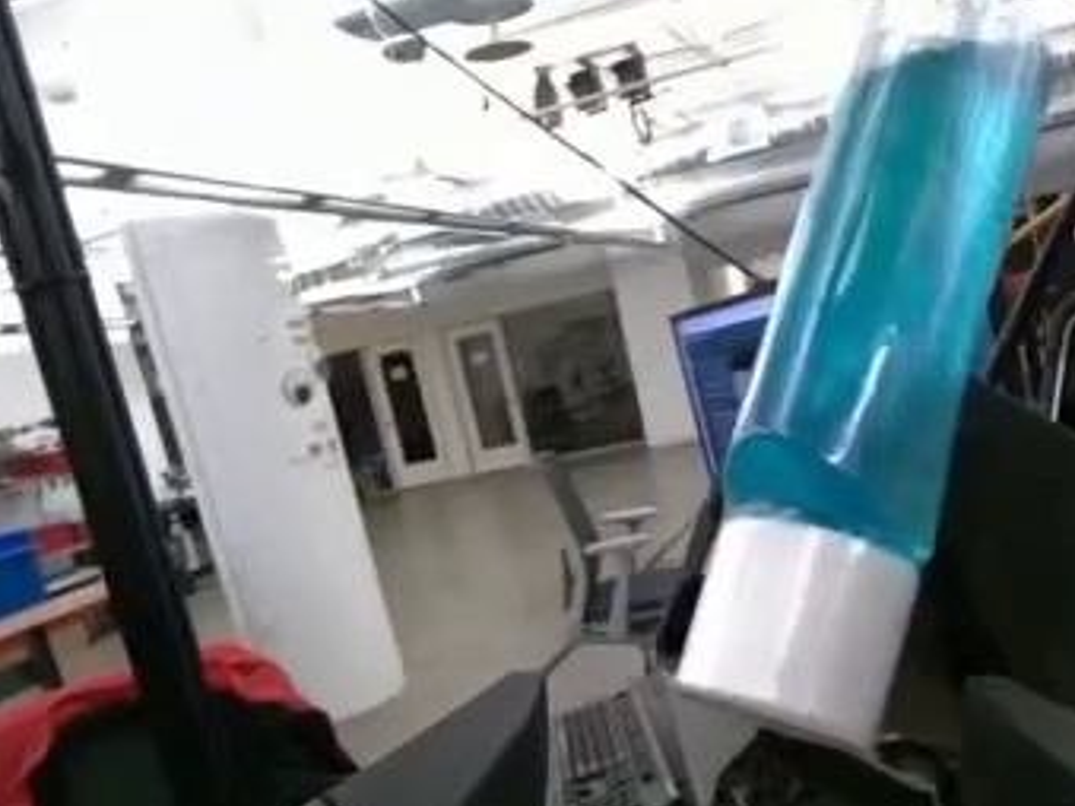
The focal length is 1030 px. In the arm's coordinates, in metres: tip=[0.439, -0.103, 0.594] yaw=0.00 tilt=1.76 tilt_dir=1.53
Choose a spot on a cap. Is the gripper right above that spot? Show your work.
Cap: pixel (800, 614)
Going straight down, the gripper lands at: (755, 714)
Error right in the image: about 0.006 m
Error up in the image: about -0.002 m
Image right, in the arm's axes = (cos(yaw), sin(yaw)) = (cos(0.00), sin(0.00)) = (1.000, 0.000)
Image up, in the arm's axes = (-sin(yaw), cos(yaw)) = (0.000, 1.000)
Move = error right * image right + error up * image up = 0.006 * (1.000, 0.000) + (-0.002) * (0.000, 1.000) = (0.006, -0.002) m
Target = tip + move = (0.439, -0.103) + (0.006, -0.002) = (0.445, -0.105) m
Length of the move = sqrt(0.006^2 + (-0.002)^2) = 0.006 m
Lined up (within 0.02 m)? 0.006 < 0.02, so yes
